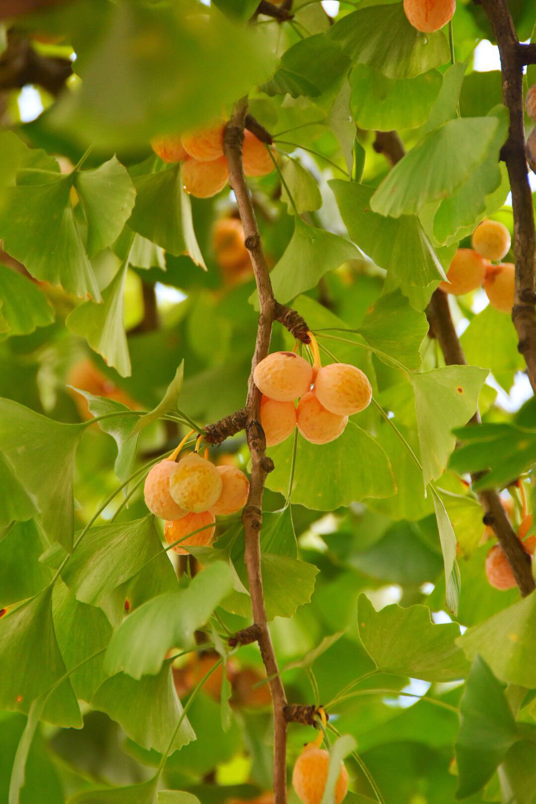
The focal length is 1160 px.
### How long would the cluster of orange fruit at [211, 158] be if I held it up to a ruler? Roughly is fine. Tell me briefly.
Probably 6 cm.

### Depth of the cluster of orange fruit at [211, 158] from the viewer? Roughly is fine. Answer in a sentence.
It's about 60 cm away.

